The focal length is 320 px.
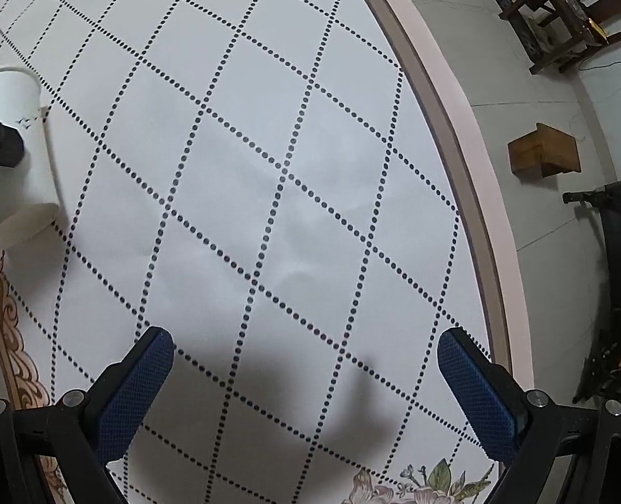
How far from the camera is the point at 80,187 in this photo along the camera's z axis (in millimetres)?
152

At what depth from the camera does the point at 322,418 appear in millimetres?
175

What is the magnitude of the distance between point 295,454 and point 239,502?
2.30 inches

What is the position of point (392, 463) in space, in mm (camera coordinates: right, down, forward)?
(58, 150, 183)

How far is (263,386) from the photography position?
0.557 ft

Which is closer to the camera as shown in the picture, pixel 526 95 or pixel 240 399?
pixel 240 399

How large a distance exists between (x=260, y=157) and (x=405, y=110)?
102 mm

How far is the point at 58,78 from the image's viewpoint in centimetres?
14.7

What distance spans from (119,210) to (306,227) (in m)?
0.109

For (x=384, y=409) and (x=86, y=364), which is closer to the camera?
(x=86, y=364)

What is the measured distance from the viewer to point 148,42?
0.527 feet

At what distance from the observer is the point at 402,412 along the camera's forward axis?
0.184 meters

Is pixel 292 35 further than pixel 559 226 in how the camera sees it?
No

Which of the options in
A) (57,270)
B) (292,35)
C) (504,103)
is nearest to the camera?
(57,270)

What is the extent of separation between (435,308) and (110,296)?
19.6 centimetres

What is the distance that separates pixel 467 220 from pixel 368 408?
0.454 ft

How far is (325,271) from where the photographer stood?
17.8cm

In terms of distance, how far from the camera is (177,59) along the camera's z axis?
0.164 metres

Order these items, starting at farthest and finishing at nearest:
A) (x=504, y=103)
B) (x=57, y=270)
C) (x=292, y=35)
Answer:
1. (x=504, y=103)
2. (x=292, y=35)
3. (x=57, y=270)

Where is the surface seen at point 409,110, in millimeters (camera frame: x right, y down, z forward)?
(66, -94, 190)

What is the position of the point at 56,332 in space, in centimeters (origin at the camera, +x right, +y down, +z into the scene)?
(-15.7, 5.2, 14.6)

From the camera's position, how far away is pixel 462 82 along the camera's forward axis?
1.054m

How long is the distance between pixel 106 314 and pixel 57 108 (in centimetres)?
14.4
